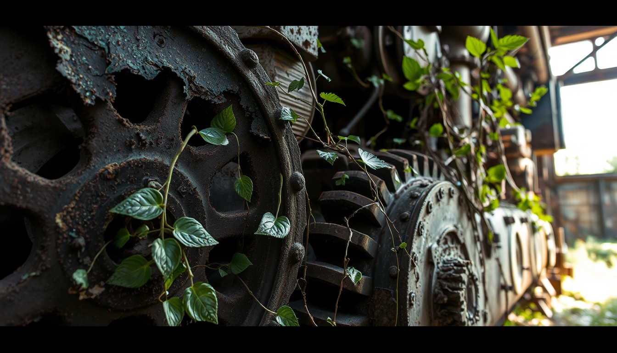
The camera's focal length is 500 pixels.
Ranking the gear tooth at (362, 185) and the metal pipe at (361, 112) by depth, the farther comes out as the metal pipe.
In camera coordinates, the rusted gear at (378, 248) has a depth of 92.3 centimeters.
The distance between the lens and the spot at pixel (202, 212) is 66.7 centimeters.
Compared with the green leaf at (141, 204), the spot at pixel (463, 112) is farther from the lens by 104.1 centimeters.
